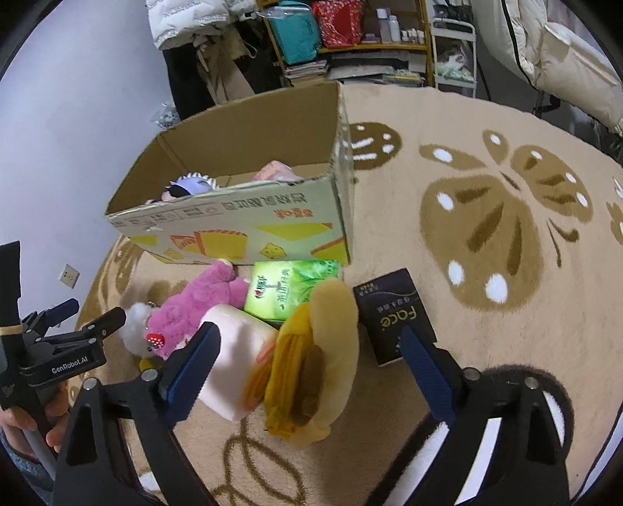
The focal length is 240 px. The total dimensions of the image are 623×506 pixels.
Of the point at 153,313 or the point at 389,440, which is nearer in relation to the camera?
the point at 389,440

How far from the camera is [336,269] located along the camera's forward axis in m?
0.186

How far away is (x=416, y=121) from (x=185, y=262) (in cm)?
38.2

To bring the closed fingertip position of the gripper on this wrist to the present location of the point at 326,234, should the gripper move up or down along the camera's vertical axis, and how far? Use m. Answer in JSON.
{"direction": "up", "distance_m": 0.054}

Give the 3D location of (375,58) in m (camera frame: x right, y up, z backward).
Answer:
(0.294, 0.910, -0.783)

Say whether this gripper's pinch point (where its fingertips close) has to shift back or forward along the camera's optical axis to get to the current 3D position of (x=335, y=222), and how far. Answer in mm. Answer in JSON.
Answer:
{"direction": "forward", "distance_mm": 30}

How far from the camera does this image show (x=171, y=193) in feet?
0.816

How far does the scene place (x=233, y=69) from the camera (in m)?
0.817

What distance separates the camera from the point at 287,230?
17.3 cm

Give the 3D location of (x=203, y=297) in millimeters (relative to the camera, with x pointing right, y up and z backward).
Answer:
(-88, -33, -184)

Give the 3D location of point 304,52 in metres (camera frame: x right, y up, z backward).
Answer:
(-0.028, 0.903, -0.764)

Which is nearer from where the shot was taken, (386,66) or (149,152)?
(149,152)

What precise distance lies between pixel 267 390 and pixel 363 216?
18.4 centimetres

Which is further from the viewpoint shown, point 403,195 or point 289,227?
point 403,195

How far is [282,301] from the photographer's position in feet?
0.592

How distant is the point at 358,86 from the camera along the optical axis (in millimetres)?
417

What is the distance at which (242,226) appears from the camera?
0.573 feet

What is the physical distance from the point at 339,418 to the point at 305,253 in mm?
137

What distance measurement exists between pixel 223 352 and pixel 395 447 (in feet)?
0.466

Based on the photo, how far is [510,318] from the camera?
0.149 m

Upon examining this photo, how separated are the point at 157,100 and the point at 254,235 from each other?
1.270 meters

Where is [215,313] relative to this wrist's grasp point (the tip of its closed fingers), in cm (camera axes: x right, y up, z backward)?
(-6.7, -0.2, -2.7)

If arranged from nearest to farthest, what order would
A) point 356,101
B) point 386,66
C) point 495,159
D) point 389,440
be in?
point 389,440 < point 495,159 < point 356,101 < point 386,66

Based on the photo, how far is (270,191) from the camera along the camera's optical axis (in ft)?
0.443

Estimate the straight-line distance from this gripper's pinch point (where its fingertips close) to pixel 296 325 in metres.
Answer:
0.012

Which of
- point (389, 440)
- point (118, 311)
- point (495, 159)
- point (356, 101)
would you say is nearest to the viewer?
point (389, 440)

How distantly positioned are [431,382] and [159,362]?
9.76 inches
